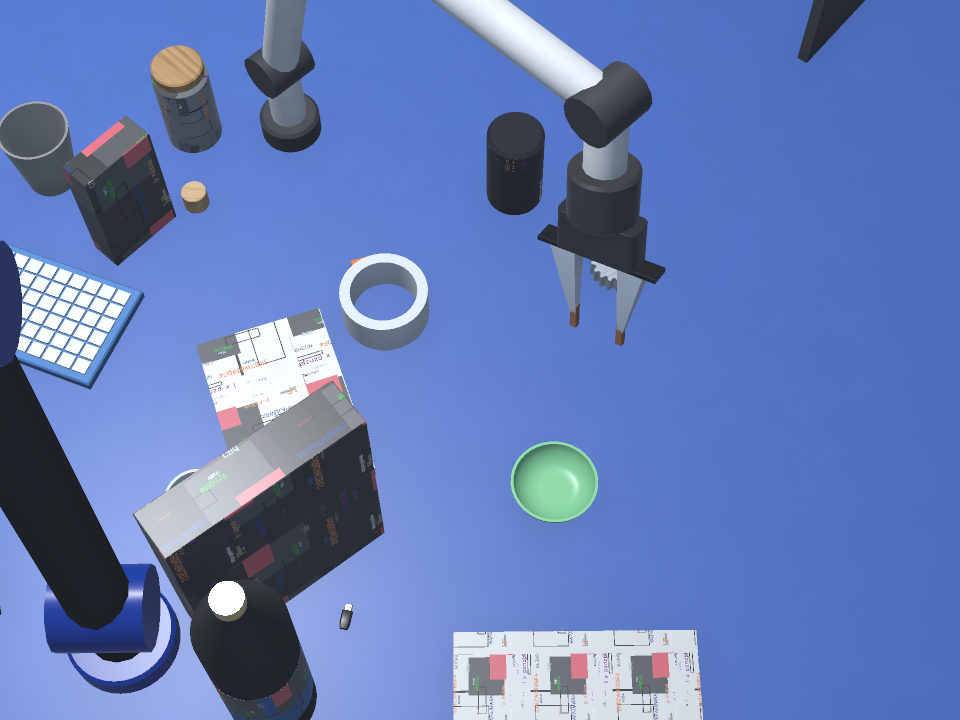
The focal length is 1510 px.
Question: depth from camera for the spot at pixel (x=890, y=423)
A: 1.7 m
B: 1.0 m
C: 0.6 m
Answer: A: 1.7 m

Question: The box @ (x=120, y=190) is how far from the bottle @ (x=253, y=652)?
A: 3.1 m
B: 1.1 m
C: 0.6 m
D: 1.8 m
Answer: C: 0.6 m

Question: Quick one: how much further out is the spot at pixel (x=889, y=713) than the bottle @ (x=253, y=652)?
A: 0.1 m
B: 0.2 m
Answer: B: 0.2 m

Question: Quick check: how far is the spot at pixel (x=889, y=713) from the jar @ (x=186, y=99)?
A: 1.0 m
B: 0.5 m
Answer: A: 1.0 m

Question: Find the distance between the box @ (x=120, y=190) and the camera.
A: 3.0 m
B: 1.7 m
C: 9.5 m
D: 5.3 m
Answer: B: 1.7 m

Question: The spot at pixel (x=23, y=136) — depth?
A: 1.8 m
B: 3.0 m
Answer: A: 1.8 m

